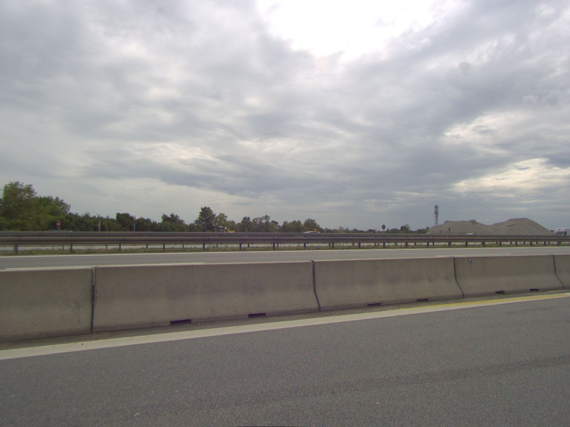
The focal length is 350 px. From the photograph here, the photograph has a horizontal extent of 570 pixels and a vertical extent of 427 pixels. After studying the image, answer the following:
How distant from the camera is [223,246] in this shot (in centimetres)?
1876

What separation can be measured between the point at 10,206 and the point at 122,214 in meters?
19.1

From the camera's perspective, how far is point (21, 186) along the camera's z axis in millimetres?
58388

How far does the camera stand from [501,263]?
334 inches

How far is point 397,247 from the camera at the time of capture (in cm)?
2103

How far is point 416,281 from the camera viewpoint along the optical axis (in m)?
7.27

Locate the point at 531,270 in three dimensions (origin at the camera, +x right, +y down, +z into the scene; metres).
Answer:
(6.07, 1.37, 8.94)

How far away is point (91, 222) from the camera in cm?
5008

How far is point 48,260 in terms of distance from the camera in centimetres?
1164

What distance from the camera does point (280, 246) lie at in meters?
20.0

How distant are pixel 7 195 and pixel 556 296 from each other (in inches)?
2775

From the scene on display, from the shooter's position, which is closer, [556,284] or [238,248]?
[556,284]

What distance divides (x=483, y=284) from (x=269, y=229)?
602 inches

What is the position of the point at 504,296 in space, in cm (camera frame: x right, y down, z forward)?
(453, 166, 746)

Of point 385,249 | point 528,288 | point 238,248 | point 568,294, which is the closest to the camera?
point 568,294

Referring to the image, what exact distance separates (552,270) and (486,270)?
2541 mm

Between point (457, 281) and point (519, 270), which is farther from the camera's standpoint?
point (519, 270)

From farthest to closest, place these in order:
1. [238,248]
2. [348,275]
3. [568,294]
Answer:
[238,248] → [568,294] → [348,275]

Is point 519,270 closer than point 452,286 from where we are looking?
No

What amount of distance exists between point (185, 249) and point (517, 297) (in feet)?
42.9

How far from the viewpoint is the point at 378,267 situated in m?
6.87

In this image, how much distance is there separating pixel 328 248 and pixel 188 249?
24.7 ft

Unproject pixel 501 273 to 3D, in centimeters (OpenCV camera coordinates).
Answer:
(501, 135, 841)
